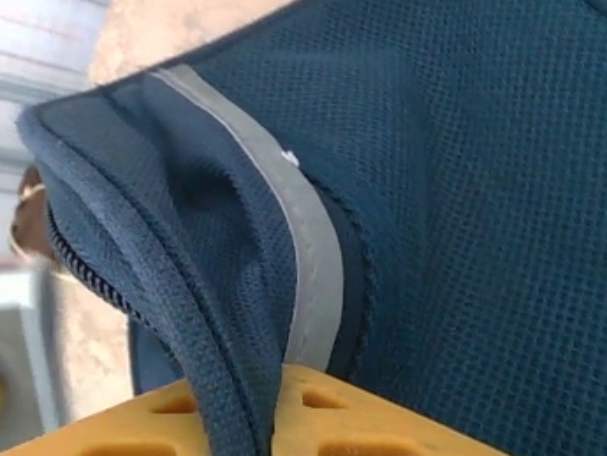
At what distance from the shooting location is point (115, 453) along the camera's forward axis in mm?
73

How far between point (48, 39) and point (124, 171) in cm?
62.3

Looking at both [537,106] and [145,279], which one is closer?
[145,279]

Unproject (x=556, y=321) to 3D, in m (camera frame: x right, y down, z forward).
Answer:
(0.049, 0.018, 0.142)

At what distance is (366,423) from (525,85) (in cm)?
10.5

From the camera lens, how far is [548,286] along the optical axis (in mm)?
145

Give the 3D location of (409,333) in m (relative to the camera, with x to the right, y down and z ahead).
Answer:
(0.020, 0.020, 0.136)

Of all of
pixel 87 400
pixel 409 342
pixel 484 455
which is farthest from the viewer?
pixel 87 400

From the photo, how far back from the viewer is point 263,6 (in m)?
0.41

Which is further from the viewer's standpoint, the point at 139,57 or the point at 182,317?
the point at 139,57

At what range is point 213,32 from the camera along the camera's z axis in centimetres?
45.6

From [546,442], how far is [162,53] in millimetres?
440

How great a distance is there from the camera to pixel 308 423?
0.08 m

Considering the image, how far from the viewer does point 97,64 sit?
607 millimetres

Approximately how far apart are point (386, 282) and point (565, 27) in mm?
74

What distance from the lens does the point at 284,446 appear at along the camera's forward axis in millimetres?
72

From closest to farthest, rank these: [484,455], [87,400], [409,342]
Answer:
[484,455]
[409,342]
[87,400]

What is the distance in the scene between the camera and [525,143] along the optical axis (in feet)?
0.50

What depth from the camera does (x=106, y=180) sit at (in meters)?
0.08

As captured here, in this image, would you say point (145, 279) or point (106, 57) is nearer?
point (145, 279)

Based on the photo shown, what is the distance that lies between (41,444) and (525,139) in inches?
4.67

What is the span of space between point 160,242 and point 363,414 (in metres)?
0.03

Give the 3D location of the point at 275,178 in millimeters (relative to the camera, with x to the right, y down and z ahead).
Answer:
(-5, -8, 116)
